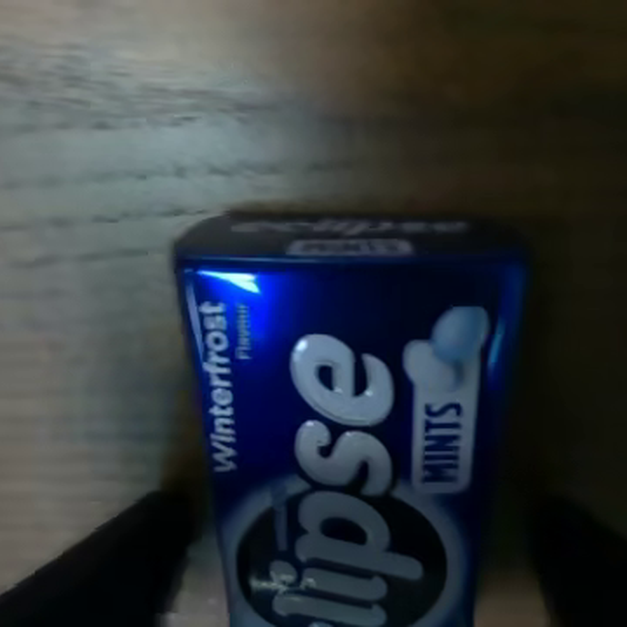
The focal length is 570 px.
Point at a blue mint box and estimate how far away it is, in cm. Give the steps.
Position in the image: (352, 312)
Endpoints: (204, 420), (498, 420)
Size in the image = 498 - 204 = 294 px
Physical size ~ 3.4 cm
Depth = focal length * physical size / size in the image = 570 * 3.4 / 294 = 6.6 cm
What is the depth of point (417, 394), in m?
0.063
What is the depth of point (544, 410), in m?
0.090
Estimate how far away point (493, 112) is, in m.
0.075
